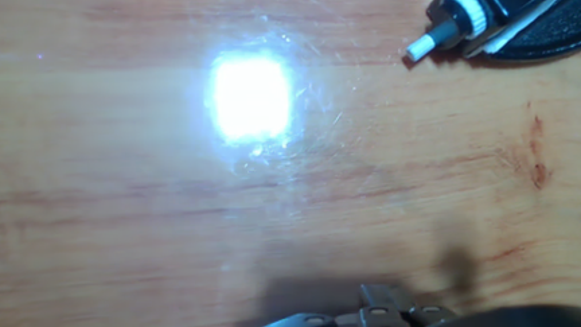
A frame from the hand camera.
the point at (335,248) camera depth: 42.9 cm.
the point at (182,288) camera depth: 42.5 cm.
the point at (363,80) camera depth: 43.2 cm.
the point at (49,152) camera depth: 42.3 cm.
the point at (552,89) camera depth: 43.6 cm.
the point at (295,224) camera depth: 42.9 cm.
